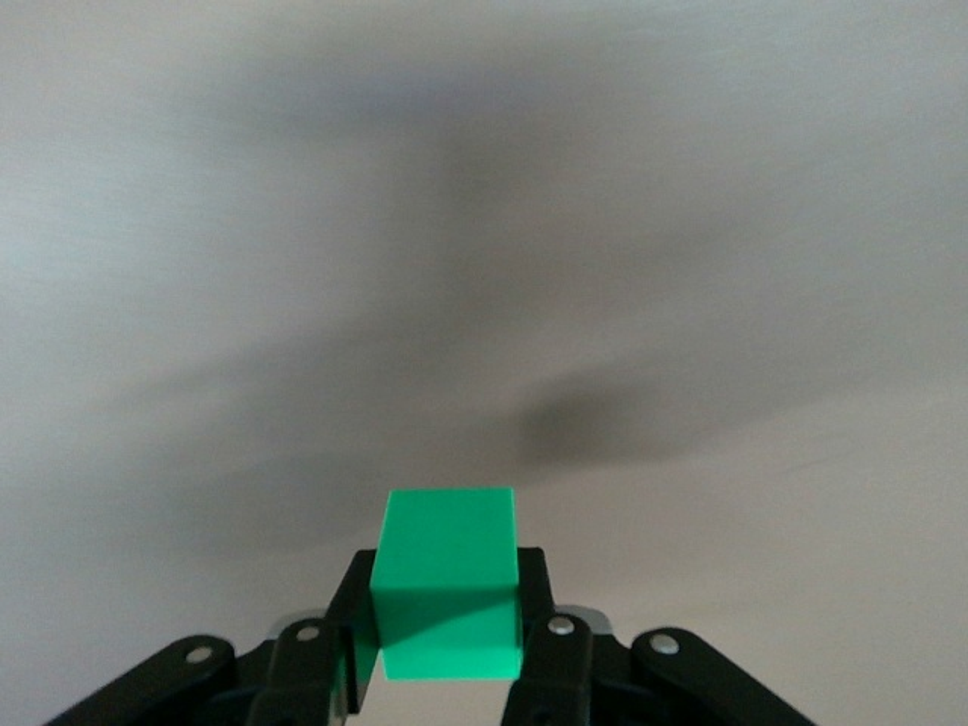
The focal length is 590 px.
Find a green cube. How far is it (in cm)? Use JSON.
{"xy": [446, 584], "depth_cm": 13.5}
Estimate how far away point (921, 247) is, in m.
0.165
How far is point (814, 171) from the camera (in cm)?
15.8
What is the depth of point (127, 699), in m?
0.095
